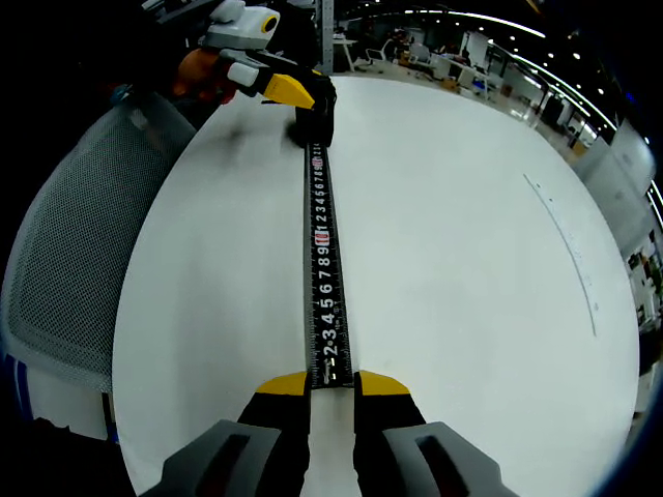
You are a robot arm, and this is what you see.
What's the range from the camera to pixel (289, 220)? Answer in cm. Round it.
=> ~18 centimetres
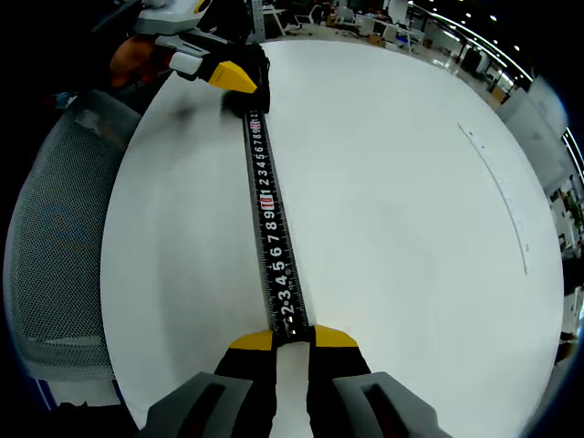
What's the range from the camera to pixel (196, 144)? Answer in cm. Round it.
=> ~18 centimetres
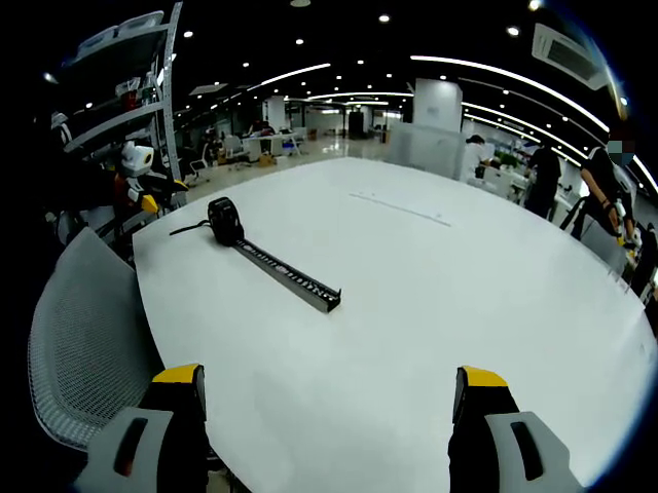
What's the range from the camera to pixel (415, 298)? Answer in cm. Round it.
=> ~28 centimetres
